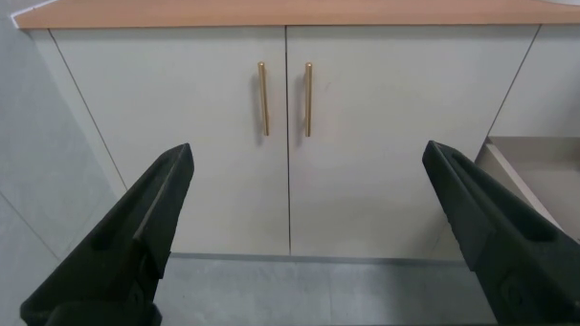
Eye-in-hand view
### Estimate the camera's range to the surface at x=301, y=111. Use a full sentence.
The z-distance from the camera to the surface at x=301, y=111 is 61.7 centimetres.

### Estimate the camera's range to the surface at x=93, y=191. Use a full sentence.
The z-distance from the camera to the surface at x=93, y=191 is 70.4 centimetres.

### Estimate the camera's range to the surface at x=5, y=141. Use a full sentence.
The z-distance from the camera to the surface at x=5, y=141 is 49.4 centimetres.

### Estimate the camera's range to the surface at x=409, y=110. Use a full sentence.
The z-distance from the camera to the surface at x=409, y=110 is 60.6 centimetres.

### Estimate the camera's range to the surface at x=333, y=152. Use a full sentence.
The z-distance from the camera to the surface at x=333, y=152 is 68.3 centimetres.

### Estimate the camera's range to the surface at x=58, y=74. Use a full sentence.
The z-distance from the camera to the surface at x=58, y=74 is 57.9 centimetres.

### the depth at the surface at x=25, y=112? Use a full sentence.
Along the camera's viewing axis, the surface at x=25, y=112 is 52.8 centimetres out.

